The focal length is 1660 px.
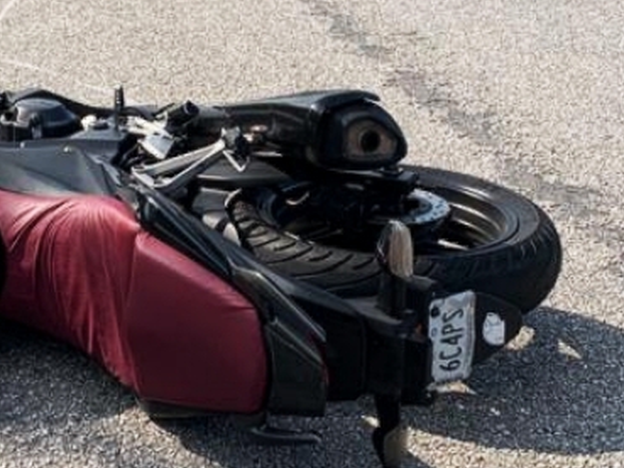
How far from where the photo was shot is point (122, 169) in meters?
3.75

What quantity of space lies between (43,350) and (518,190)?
1.69 m

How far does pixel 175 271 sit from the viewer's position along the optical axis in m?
3.27

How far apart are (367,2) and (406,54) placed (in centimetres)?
82

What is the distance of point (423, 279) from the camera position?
3.23 metres

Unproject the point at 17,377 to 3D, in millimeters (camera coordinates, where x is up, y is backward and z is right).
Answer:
(-330, -3769, -669)

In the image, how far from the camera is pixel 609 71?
6231 mm

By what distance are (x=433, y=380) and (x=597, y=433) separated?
1.82 feet

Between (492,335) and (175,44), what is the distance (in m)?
3.06

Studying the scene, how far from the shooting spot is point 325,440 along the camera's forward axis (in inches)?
140

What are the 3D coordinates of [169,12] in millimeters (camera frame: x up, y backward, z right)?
(907, -6776, -578)

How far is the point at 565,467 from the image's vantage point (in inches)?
139

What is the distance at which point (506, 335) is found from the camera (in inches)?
141

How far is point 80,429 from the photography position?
356 centimetres

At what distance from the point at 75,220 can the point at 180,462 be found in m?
0.55

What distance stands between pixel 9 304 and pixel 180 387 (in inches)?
22.0

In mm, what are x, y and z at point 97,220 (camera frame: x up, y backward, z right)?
(27, -3428, -443)

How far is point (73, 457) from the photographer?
136 inches
